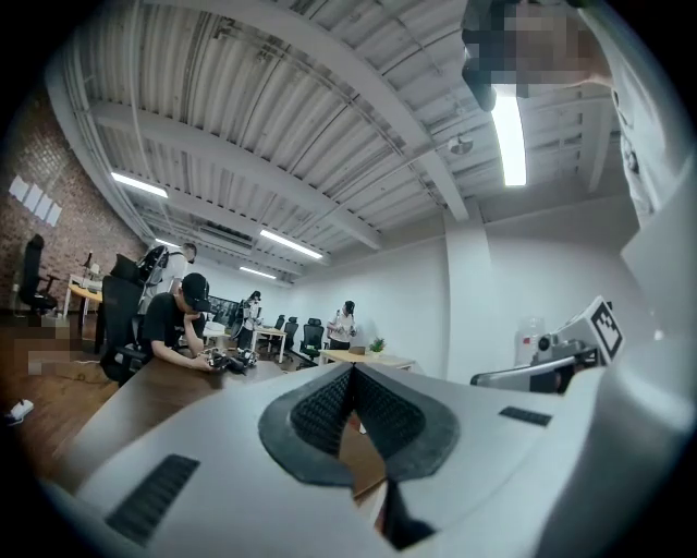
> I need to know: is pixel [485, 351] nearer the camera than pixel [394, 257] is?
Yes.
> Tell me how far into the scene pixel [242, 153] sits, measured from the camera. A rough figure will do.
It's roughly 1.5m from the lens.
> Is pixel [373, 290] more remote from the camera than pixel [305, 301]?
No.
